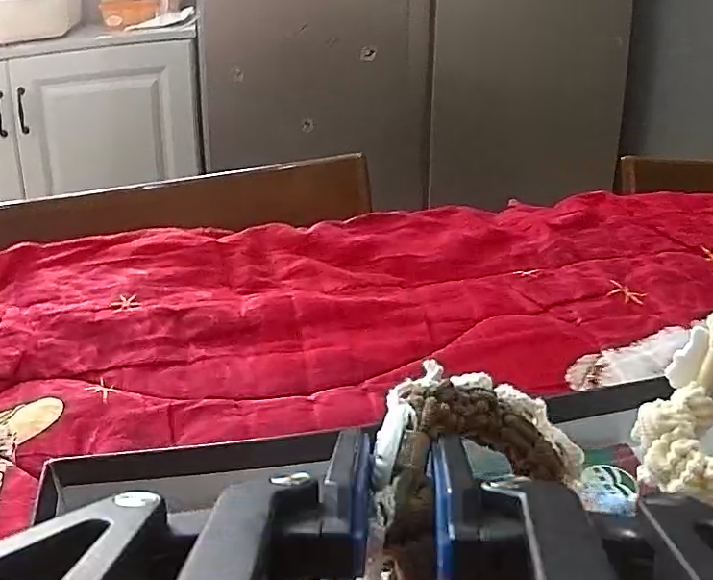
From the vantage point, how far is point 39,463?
326 millimetres

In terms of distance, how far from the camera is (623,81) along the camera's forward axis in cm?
145.8

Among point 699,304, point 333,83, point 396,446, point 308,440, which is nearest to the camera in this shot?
point 396,446

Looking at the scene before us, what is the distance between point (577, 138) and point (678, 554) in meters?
1.522

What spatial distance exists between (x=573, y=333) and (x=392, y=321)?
11.4 centimetres

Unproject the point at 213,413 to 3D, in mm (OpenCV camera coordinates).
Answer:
(-75, 65, 368)

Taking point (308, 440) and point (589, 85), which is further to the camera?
point (589, 85)

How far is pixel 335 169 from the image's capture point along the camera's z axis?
2.246ft

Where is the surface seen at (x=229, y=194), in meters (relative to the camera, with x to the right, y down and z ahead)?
(-0.125, -0.092, 0.687)

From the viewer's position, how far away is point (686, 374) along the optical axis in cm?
20.3

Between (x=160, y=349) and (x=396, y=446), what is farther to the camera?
(x=160, y=349)

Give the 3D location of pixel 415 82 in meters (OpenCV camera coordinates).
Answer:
(0.113, -0.407, 1.360)

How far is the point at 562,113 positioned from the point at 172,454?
4.438 feet

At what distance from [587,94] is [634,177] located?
2.742 feet

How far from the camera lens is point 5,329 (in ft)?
1.382

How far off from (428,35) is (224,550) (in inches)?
53.42

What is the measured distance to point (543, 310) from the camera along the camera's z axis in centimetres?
46.2

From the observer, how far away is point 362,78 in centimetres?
133.3

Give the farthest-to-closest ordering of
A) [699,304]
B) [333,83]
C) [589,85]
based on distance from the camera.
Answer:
[589,85], [333,83], [699,304]

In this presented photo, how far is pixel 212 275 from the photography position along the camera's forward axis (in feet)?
1.613

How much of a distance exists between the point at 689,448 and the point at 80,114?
64.65 inches

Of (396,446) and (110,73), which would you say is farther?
(110,73)

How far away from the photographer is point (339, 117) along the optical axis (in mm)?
1360
